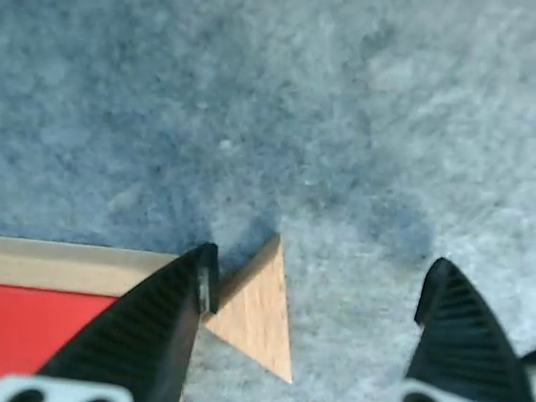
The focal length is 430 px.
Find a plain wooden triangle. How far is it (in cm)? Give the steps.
Position in the image: (251, 320)
Edges: (217, 314), (286, 308)
Span in the image = sqrt((286 - 217)^2 + (314 - 308)^2) = 69 px
Actual span ≈ 1.9 cm
Depth = focal length * actual span / span in the image = 430 * 1.9 / 69 = 11.8 cm
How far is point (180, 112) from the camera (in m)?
0.103
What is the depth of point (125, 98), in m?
0.102
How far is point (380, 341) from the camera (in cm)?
12.9
